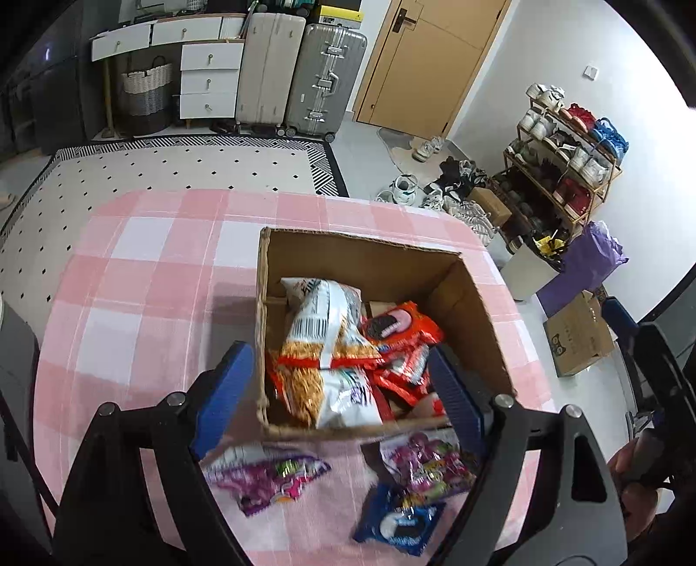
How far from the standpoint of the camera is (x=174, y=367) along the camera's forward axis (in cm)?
22.3

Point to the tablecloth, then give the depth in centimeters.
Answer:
(144, 283), 26.4 centimeters

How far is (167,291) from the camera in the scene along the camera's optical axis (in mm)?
270

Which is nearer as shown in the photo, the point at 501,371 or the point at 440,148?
the point at 501,371

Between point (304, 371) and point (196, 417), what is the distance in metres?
0.138

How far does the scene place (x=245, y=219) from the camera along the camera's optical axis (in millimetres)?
379

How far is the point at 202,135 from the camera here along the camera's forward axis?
1638mm

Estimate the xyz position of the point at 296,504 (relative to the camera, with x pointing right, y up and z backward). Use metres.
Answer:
(-0.041, -0.211, -0.180)

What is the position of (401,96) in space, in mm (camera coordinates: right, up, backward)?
(626, 1856, -2241)

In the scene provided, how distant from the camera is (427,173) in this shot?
2015 mm

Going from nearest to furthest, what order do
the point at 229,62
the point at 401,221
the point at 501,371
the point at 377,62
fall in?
the point at 501,371
the point at 401,221
the point at 229,62
the point at 377,62

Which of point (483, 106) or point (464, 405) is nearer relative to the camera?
point (464, 405)

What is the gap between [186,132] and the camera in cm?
162.4

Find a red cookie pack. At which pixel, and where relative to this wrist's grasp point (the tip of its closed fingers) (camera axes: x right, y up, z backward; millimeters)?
[400, 327], offset (63, -16, -138)

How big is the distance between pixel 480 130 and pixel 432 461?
3065mm

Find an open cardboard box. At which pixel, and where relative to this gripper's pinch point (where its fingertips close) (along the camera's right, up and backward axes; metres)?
[474, 305], offset (0.146, 0.005, -0.133)

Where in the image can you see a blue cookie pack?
(403,523)

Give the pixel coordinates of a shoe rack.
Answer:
(566, 153)

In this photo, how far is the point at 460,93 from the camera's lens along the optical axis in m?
2.216

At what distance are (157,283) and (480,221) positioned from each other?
1.841m

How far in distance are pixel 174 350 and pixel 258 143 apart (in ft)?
6.147

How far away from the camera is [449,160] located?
2.023 m
